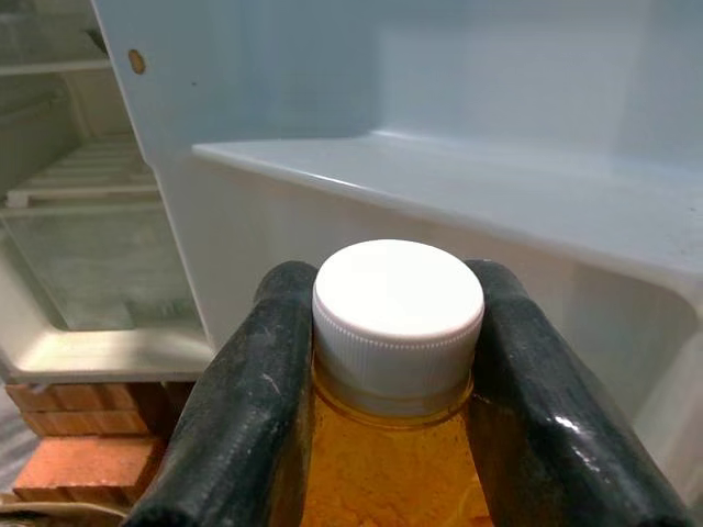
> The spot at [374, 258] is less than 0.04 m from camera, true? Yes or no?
no
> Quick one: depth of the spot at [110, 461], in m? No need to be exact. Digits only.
0.73
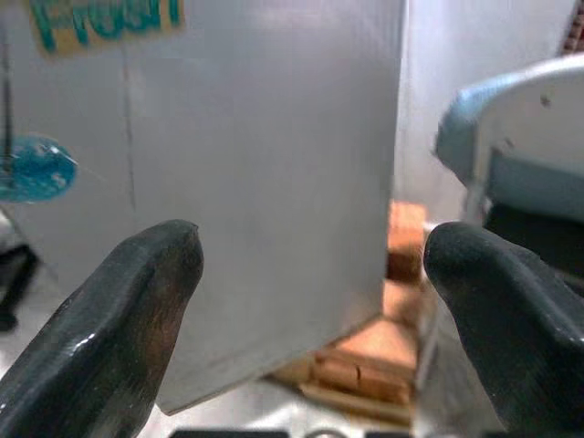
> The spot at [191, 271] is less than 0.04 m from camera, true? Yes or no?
no
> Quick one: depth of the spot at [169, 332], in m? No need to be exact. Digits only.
0.08
